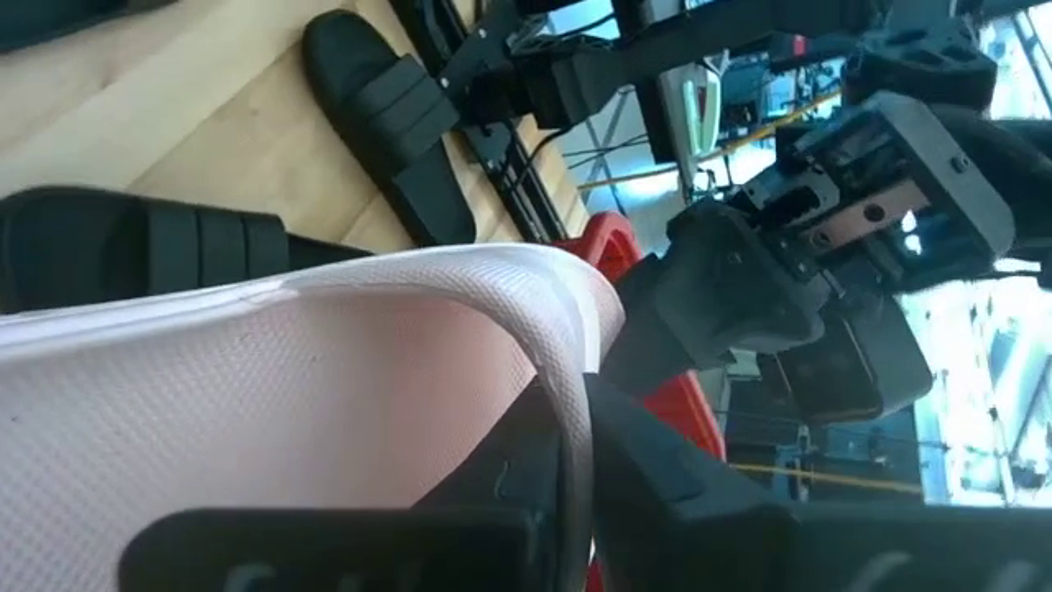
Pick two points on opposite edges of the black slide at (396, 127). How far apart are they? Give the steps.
Real size ≈ 9.8 cm
Edge pixels: (355, 157), (445, 94)
Size in the image = √((445 − 355)² + (157 − 94)²) = 110 px
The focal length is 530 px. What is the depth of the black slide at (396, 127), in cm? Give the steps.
Depth = focal length × real size ÷ size in the image = 530 × 9.8 ÷ 110 = 47.2 cm
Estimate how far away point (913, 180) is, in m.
0.163
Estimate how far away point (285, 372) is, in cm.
11.2
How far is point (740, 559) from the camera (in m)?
0.046
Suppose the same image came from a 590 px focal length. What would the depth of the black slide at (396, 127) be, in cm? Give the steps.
Depth = focal length × real size ÷ size in the image = 590 × 9.8 ÷ 110 = 52.6 cm
